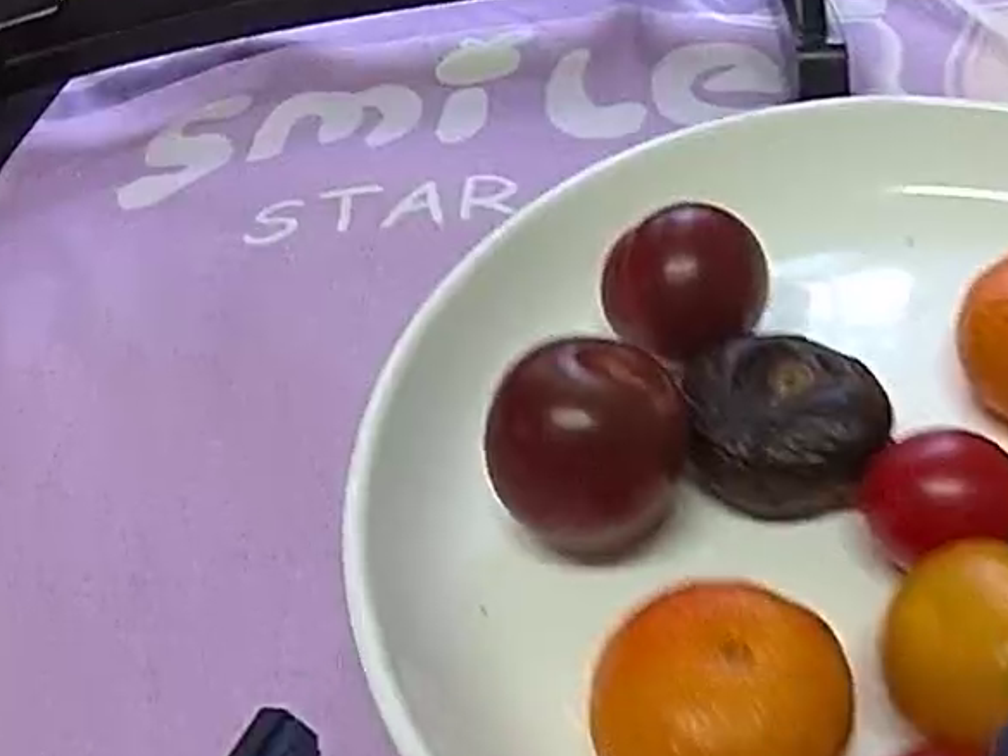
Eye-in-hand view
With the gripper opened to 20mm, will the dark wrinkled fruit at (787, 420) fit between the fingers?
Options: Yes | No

No

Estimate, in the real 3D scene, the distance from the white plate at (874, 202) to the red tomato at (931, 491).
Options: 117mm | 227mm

117mm

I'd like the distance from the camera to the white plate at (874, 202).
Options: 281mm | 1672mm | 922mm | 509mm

281mm

